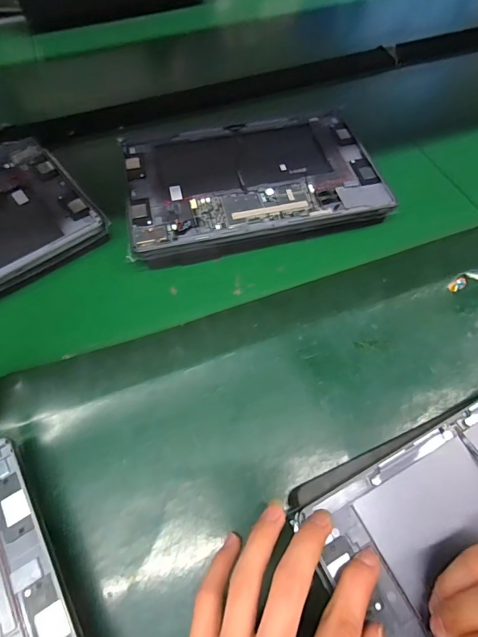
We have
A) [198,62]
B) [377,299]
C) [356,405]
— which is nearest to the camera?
[356,405]

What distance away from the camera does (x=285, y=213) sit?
1.185ft

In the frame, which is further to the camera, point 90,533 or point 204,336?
point 204,336

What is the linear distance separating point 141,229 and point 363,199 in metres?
0.216

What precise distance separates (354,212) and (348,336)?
126mm

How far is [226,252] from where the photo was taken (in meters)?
0.355

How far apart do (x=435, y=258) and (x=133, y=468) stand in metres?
0.318

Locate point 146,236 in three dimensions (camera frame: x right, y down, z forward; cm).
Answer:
(-8.4, -7.5, 34.5)

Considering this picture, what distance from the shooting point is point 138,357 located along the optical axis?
11.92 inches

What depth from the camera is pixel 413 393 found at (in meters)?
0.297

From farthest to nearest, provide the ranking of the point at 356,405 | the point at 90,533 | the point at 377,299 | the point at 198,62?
the point at 198,62, the point at 377,299, the point at 356,405, the point at 90,533

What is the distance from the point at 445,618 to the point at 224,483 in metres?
0.140

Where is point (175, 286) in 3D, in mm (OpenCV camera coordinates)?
(-59, -30, 352)

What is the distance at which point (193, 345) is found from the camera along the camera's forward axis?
1.015 feet

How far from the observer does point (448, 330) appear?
0.322m

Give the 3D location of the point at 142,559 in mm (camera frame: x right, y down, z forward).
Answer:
(-62, 155, 242)

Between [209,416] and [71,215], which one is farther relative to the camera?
[71,215]

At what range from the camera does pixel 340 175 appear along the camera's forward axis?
15.27 inches

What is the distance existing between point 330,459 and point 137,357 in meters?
0.167

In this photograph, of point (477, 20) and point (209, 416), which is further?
point (477, 20)

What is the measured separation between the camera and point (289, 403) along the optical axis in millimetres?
289

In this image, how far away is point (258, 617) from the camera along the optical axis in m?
0.187

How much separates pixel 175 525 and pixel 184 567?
0.97 inches
